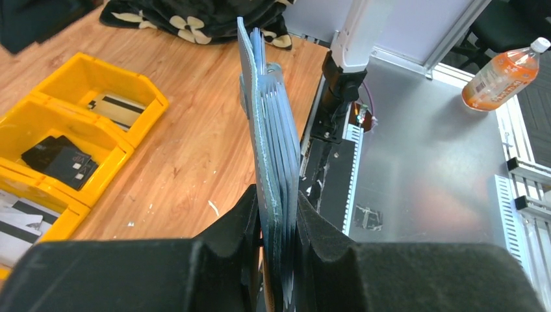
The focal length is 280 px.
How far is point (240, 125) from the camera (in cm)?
60.1
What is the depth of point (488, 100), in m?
0.735
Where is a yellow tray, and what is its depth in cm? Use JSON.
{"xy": [29, 188], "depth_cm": 40.1}
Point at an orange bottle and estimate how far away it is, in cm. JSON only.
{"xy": [507, 74], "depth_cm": 66.7}
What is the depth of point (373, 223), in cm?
54.2
